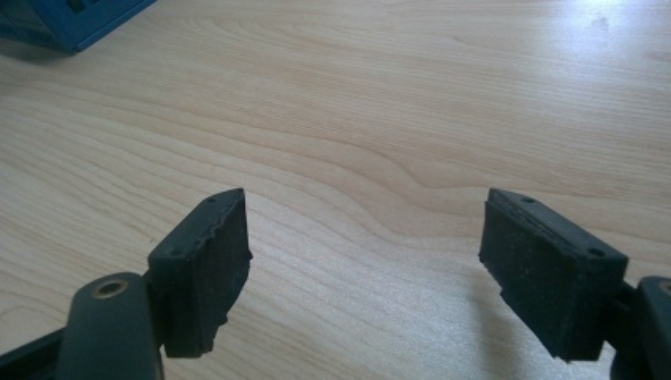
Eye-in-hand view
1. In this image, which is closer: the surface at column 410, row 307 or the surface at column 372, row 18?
the surface at column 410, row 307
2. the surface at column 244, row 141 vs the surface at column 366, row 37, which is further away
the surface at column 366, row 37
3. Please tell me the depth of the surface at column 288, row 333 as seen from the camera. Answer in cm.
11.7 cm
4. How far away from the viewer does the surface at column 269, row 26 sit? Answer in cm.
26.4 cm
